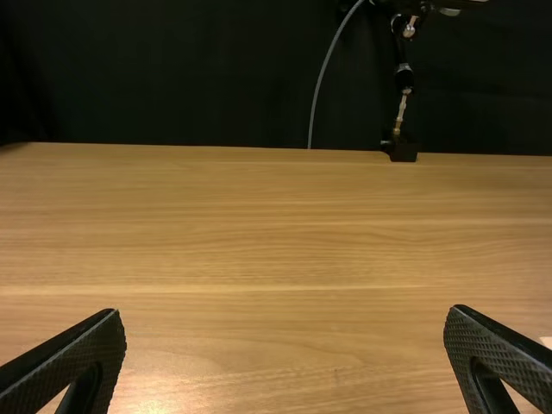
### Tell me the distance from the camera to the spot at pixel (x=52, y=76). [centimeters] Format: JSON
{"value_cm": 57.9}

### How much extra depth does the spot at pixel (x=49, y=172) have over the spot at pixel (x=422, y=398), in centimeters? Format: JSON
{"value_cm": 26.0}

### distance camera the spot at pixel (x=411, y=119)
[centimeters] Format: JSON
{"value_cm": 68.6}

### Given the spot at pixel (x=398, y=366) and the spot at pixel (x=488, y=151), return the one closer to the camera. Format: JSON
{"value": "spot at pixel (x=398, y=366)"}

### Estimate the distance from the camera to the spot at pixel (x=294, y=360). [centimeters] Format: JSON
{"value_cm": 24.7}

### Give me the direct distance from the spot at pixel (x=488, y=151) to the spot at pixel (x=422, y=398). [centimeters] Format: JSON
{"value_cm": 67.1}

